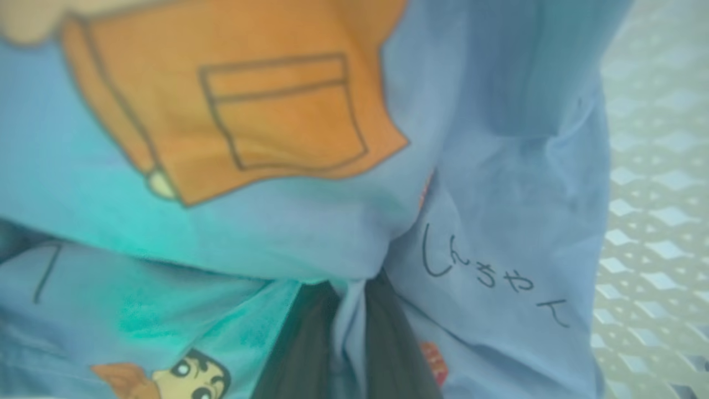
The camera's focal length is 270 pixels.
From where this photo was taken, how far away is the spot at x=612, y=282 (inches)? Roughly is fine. 9 inches from the camera.
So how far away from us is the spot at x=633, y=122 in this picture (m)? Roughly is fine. Looks like 0.19 metres.
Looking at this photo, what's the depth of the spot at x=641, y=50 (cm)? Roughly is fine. Its depth is about 18 centimetres.
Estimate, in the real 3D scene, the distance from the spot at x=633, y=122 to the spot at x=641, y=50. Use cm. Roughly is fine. approx 5 centimetres
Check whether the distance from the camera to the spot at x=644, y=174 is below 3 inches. no
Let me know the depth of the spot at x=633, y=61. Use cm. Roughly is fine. The camera is 18 centimetres from the spot at x=633, y=61.
